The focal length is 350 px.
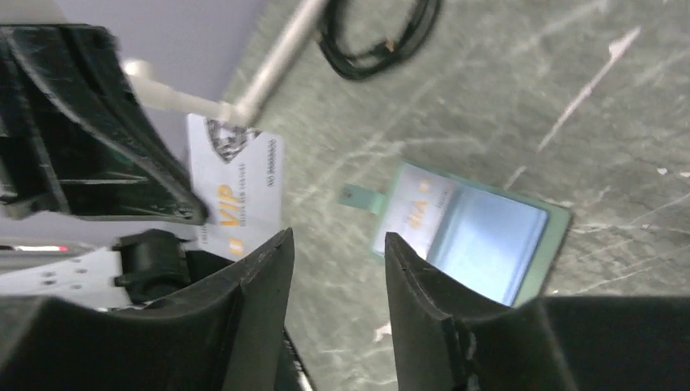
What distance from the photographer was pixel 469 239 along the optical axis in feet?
0.948

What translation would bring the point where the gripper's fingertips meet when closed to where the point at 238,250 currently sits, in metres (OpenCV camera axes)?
(-0.059, 0.014, 0.053)

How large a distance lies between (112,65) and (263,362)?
187 mm

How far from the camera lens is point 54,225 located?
0.619m

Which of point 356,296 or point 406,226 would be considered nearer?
point 406,226

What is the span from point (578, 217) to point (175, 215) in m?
0.263

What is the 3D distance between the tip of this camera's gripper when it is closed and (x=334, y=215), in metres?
0.258

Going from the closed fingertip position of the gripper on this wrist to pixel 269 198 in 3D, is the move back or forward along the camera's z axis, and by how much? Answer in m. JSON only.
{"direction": "forward", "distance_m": 0.032}

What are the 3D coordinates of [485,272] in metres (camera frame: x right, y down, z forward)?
(0.105, 0.061, 0.275)

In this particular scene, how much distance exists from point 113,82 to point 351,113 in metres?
0.256

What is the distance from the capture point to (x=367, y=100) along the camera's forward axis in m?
0.397

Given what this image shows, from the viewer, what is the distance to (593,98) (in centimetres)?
24.9

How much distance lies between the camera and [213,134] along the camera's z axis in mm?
178

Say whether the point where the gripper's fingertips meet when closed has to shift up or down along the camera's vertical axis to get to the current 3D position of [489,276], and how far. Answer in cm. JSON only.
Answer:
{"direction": "down", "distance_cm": 4.5}

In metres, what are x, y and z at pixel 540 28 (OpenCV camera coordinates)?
(0.152, -0.133, 0.281)

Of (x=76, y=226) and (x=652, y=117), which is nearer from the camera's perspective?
(x=652, y=117)

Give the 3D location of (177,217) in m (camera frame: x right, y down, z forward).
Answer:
(-0.098, 0.013, 0.199)

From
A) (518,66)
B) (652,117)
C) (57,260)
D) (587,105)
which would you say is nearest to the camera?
(652,117)

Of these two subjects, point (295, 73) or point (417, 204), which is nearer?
point (417, 204)

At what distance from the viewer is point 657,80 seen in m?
0.227

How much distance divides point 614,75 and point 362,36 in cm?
26.2

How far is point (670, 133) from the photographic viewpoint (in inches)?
8.62

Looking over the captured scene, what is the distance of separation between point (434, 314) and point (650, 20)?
286 mm

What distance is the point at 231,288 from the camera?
0.084 meters

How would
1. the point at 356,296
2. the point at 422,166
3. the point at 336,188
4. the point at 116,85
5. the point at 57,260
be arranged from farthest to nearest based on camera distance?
the point at 57,260 → the point at 336,188 → the point at 356,296 → the point at 422,166 → the point at 116,85

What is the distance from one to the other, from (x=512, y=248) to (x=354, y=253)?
6.48 inches

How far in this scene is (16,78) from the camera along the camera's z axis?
0.169 meters
